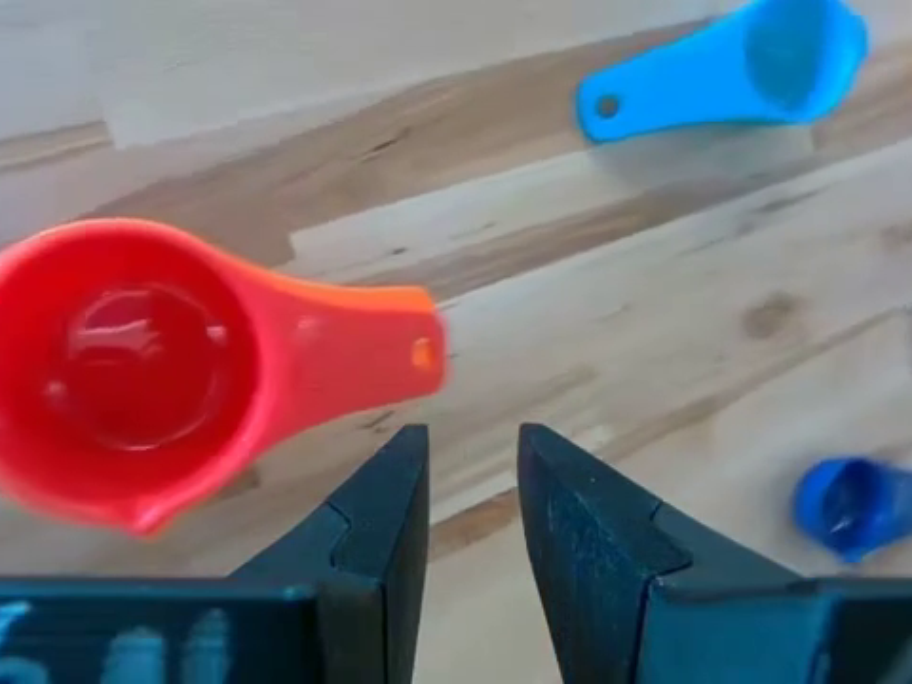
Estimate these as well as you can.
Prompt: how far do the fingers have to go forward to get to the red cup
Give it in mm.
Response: 97

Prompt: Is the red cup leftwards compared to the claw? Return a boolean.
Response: true

